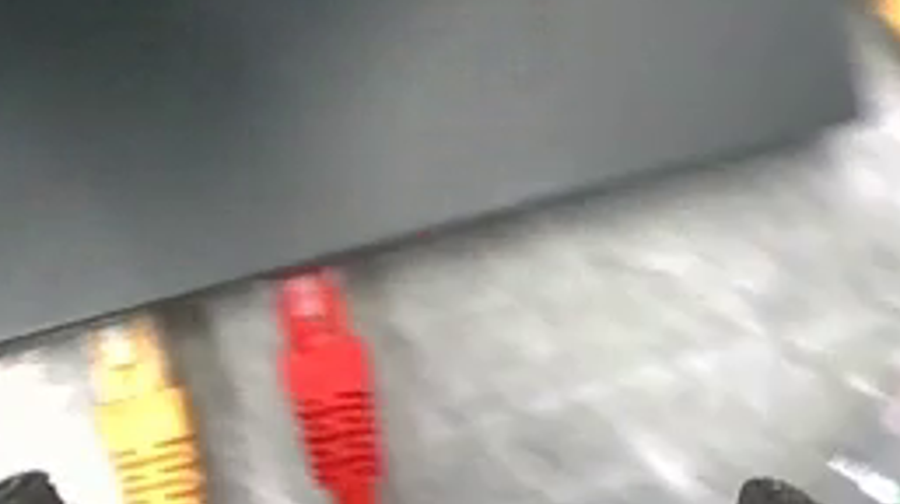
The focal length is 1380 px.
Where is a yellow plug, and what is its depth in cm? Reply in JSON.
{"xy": [148, 428], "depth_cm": 20.7}
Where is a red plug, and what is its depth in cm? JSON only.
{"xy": [327, 358], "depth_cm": 20.7}
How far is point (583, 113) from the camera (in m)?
0.198
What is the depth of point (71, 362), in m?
0.224
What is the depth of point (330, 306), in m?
0.208
